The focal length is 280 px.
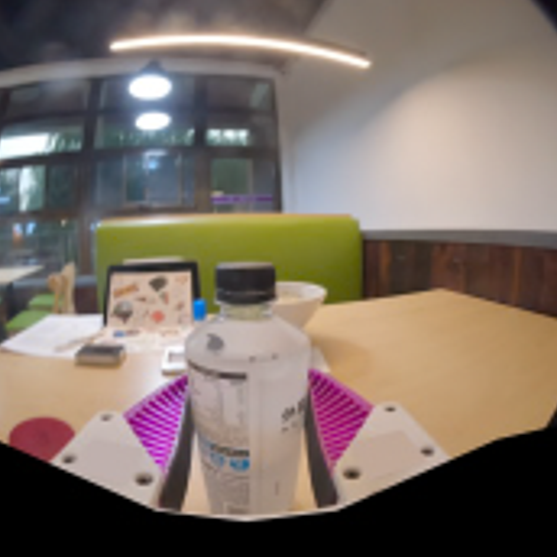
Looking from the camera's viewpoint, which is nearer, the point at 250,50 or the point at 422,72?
the point at 422,72

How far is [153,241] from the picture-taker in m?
1.17

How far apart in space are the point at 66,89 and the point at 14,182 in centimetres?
121.8

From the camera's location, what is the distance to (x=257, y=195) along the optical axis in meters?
2.95

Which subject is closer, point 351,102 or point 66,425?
point 66,425

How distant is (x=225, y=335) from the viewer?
119mm

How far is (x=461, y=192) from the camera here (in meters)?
0.94

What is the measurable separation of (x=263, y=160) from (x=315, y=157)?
3.114 feet

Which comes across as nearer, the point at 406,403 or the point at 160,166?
the point at 406,403

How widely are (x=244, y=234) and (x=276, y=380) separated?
119.5cm

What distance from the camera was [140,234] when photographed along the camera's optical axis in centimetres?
115.2

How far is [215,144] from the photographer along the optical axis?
271.1 cm

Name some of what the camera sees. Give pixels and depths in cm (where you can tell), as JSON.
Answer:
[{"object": "bottle", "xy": [247, 396], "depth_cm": 11.3}, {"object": "white cup", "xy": [302, 302]}]

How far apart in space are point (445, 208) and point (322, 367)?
39.53 inches

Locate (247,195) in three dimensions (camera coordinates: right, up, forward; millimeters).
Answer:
(-317, 877, 2911)

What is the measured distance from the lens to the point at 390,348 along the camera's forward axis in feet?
1.59

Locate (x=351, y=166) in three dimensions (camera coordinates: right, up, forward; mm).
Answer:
(489, 716, 1702)

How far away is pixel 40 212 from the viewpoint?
6.859ft
